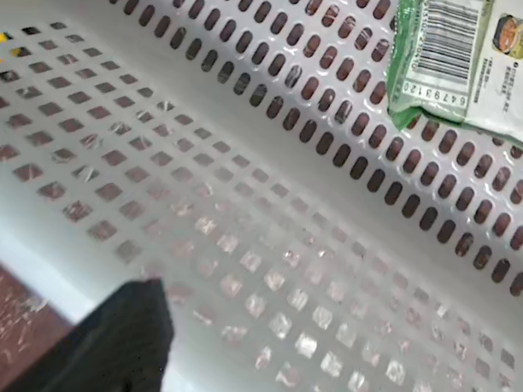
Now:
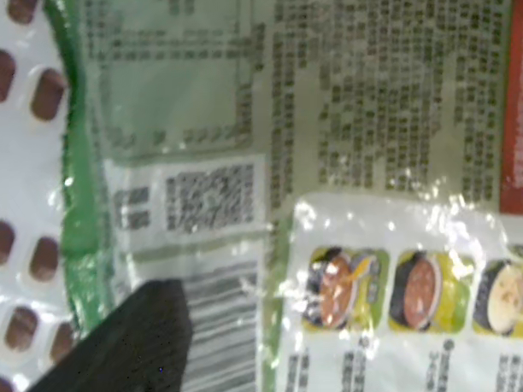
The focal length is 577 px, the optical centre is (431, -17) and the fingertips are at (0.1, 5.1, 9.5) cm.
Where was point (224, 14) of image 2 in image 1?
out of view
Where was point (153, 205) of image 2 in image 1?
out of view
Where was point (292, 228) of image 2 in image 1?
[494, 1]
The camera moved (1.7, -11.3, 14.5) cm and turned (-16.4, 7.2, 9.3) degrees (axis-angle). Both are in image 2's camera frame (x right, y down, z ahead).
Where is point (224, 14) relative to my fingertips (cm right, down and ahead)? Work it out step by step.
Match in image 1: out of view, so can't triangulate
Depth by eye: about 10.3 cm
Right of the camera = (x - centre x) * depth / focal length = (224 - 431) * 10.3 / 577 = -3.7 cm
Down from the camera = (y - centre y) * depth / focal length = (14 - (-17)) * 10.3 / 577 = 0.6 cm
From the fingertips = (right, down, depth) - fingertips = (-3.7, 0.6, 10.3) - (0.1, 5.1, 9.5) = (-3.8, -4.5, 0.8) cm
Between the fingers? no
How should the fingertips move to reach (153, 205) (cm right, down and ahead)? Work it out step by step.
Match in image 1: out of view, so can't triangulate
Depth by eye: about 10.4 cm
Right of the camera: about -5.0 cm
Down from the camera: about 3.7 cm
From the fingertips = (right, down, depth) - fingertips = (-5.0, 3.7, 10.4) - (0.1, 5.1, 9.5) = (-5.1, -1.4, 0.9) cm
Between the fingers? no
